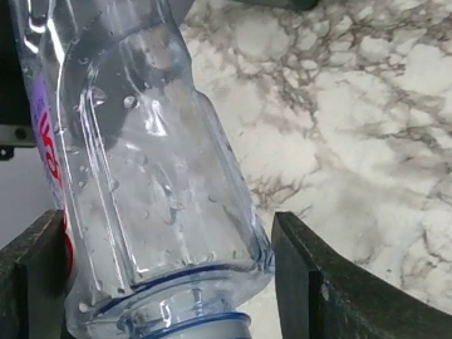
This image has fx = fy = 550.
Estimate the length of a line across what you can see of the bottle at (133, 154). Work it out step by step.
Physical span ≈ 4.6 cm
Endpoints: (47, 170), (225, 138)
Apparent span = √((225 - 47)² + (170 - 138)²) = 181 px
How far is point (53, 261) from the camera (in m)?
0.120
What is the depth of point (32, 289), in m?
0.103
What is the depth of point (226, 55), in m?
0.672
